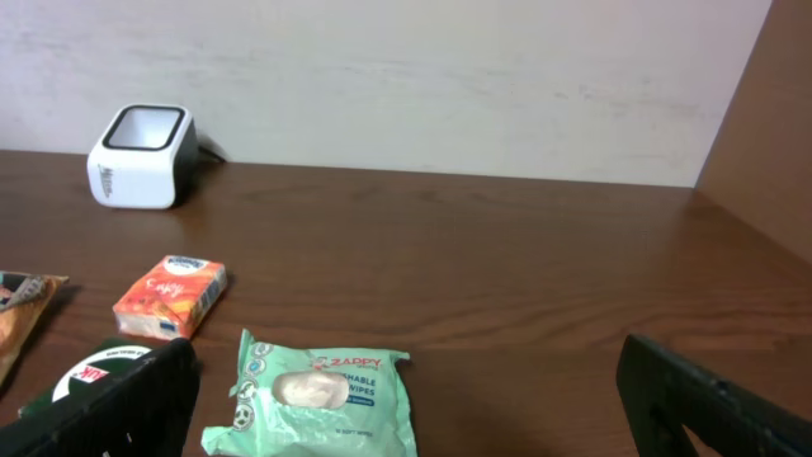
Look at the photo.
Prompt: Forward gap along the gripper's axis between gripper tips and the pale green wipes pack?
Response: Roughly 8.9 cm ahead of the tips.

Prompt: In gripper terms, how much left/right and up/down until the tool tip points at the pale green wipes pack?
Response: Roughly 2.9 cm to the left and 12.3 cm down.

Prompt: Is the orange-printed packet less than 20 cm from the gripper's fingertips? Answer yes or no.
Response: no

